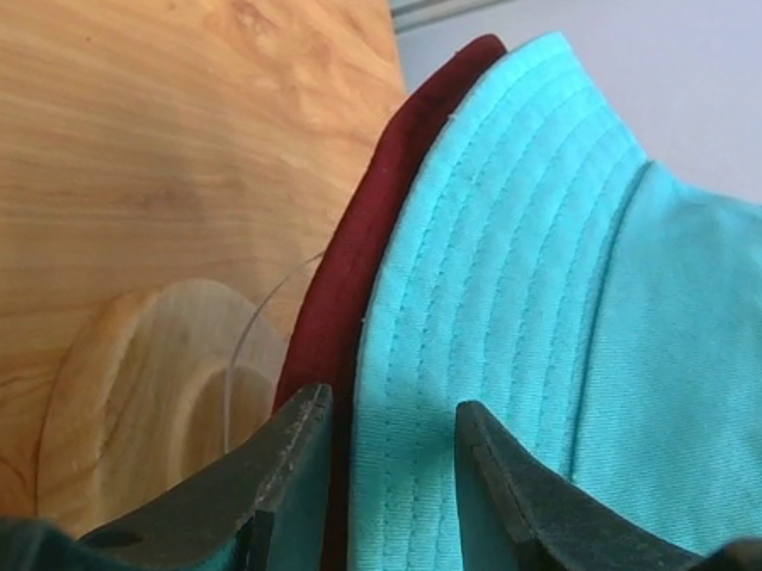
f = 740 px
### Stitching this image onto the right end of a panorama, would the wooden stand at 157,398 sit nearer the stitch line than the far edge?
yes

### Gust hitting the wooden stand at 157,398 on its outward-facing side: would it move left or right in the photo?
right

